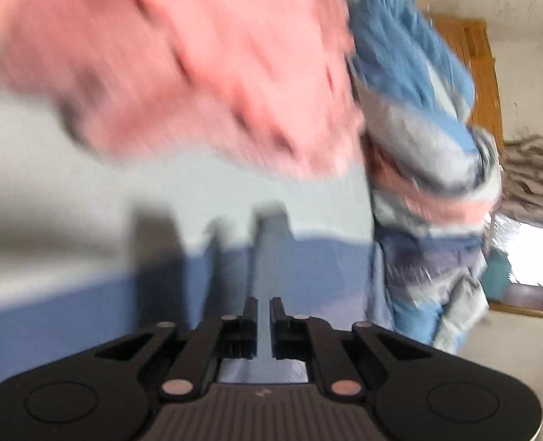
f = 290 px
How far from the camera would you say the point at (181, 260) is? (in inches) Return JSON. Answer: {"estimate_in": 9.5}
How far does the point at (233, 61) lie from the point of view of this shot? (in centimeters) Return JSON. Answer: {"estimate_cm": 20.8}
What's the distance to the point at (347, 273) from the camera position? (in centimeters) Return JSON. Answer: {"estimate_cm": 61.0}
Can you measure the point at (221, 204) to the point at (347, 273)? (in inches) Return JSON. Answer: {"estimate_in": 16.4}
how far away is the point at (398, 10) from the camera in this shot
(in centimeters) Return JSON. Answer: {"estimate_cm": 49.4}
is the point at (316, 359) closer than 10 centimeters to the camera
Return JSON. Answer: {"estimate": true}
